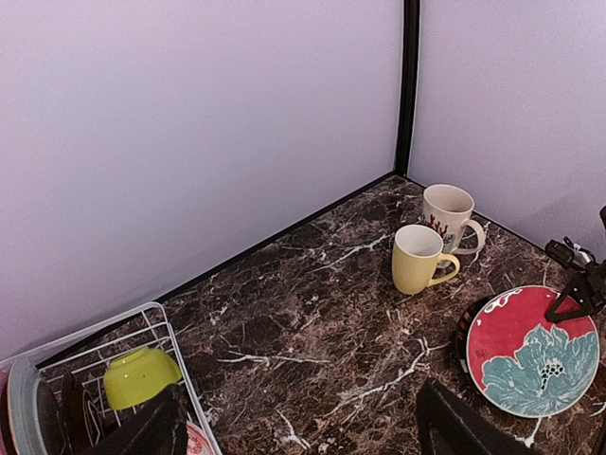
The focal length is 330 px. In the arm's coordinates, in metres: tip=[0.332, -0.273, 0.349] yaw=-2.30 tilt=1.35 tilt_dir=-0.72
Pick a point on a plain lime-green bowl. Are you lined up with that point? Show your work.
Plain lime-green bowl: pixel (137, 376)
Spot straight below the gripper: below the picture
Error right in the picture ≈ -0.196 m
Error up in the picture ≈ 0.112 m
Picture right, in the arm's axes = (cos(yaw), sin(yaw)) = (cos(-2.30), sin(-2.30)) = (-0.666, -0.746)
Picture up, in the arm's axes = (-sin(yaw), cos(yaw)) = (0.746, -0.666)
Move = error right × picture right + error up × picture up = -0.196 × (-0.666, -0.746) + 0.112 × (0.746, -0.666) = (0.214, 0.072) m
Goal = tip + move = (0.332, -0.273) + (0.214, 0.072) = (0.546, -0.201) m
Length of the move = √(0.214² + 0.072²) = 0.226 m
Lined up (within 0.02 m)? 0.226 ≥ 0.02, so no
